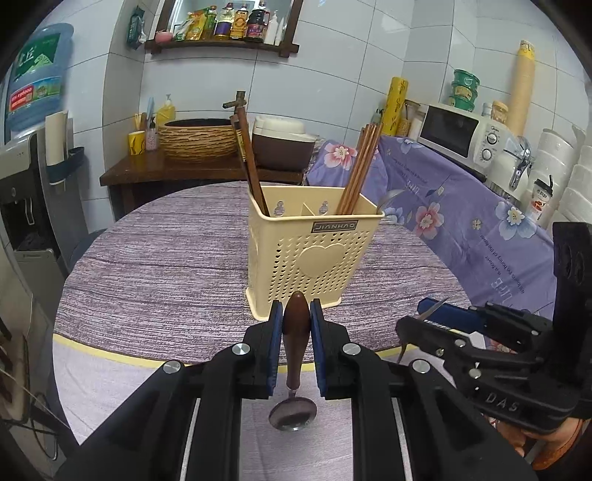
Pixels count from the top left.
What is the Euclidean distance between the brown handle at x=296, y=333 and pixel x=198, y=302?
From the brown handle at x=296, y=333 to pixel x=198, y=302 it is 21.9 cm.

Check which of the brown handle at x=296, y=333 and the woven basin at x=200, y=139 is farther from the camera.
Depth comparison of the brown handle at x=296, y=333 and the woven basin at x=200, y=139: the farther is the woven basin.

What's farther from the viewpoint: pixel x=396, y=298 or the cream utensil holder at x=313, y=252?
Of the two, pixel x=396, y=298 and the cream utensil holder at x=313, y=252, the farther is pixel x=396, y=298.

